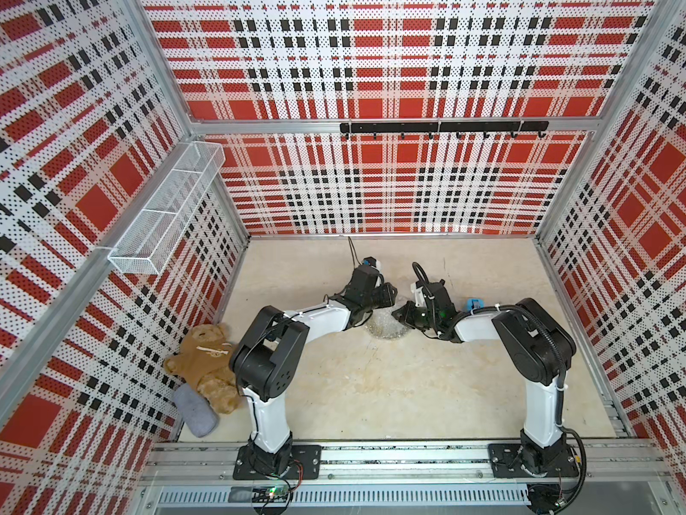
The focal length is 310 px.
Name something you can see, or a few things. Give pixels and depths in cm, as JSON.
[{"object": "white wire mesh basket", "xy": [145, 248], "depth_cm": 69.4}, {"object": "aluminium base rail", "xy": [196, 477], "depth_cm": 73.3}, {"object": "grey cloth pouch", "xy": [197, 412], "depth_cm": 80.3}]
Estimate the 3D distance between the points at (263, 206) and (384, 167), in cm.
48.1
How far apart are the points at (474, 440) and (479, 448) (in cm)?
1.9
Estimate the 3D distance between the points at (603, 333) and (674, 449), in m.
0.315
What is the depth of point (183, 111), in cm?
86.4
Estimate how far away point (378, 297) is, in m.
0.848
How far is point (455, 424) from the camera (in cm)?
81.5
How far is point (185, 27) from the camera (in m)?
0.745
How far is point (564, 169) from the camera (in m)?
1.047
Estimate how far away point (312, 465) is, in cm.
74.1
